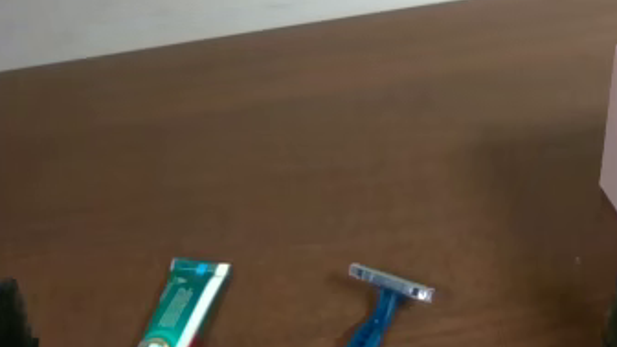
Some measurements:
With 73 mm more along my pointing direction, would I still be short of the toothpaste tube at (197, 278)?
yes

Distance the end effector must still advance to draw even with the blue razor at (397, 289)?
6.0 in

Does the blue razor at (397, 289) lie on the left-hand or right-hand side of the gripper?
right

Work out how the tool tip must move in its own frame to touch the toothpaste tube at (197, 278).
2.7 in left; 6.3 in down; 7.0 in forward

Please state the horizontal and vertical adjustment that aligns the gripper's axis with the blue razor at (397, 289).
1.5 in right; 5.6 in down

